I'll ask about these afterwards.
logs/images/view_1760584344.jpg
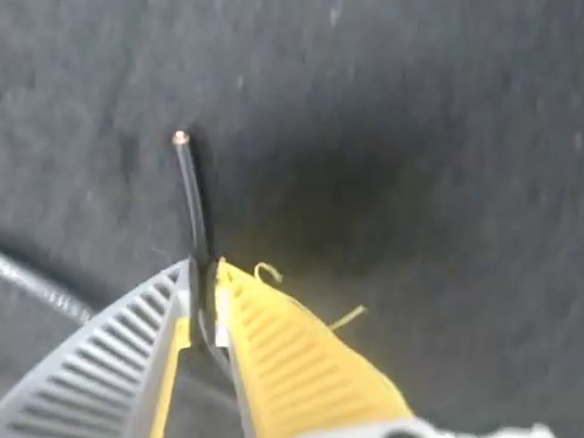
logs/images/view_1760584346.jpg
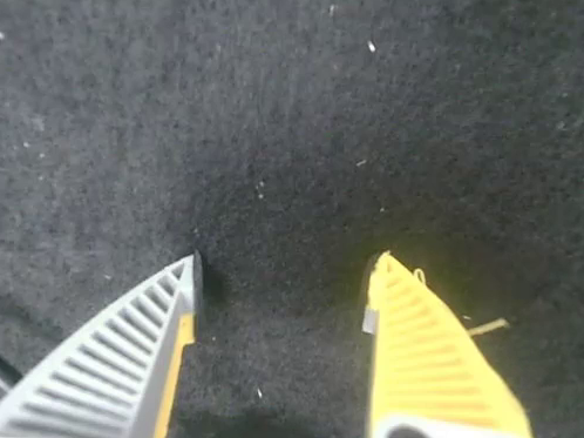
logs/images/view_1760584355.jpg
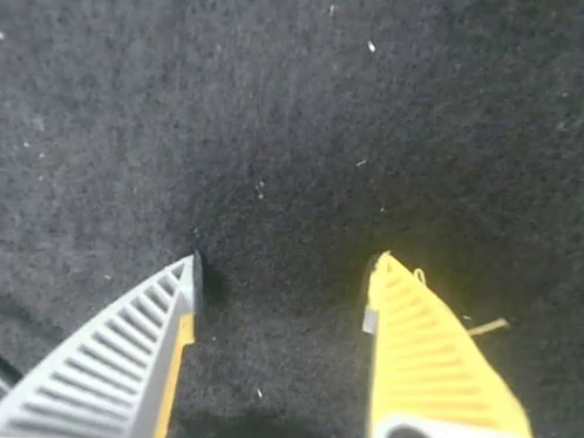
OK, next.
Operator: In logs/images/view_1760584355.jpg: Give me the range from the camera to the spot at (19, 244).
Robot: Close to 11.0 cm.
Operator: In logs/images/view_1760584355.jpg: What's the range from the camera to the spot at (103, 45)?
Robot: 9.8 cm or so.
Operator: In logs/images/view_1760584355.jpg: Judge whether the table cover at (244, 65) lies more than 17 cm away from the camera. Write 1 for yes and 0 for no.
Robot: 0
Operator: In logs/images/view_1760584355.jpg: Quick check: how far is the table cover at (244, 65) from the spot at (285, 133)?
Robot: Straight line: 1.6 cm.
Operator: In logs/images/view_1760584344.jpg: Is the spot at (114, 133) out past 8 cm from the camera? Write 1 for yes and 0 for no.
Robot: 1
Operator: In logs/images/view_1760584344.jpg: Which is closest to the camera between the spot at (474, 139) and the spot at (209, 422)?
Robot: The spot at (474, 139) is nearer.
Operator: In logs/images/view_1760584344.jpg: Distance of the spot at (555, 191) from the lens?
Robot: Looks like 11.7 cm.
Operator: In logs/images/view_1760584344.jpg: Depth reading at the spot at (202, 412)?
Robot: Around 15.2 cm.
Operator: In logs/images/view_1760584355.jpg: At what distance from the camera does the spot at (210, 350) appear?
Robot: Depth: 12.5 cm.
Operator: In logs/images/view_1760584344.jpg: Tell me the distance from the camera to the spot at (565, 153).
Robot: Approximately 11.2 cm.
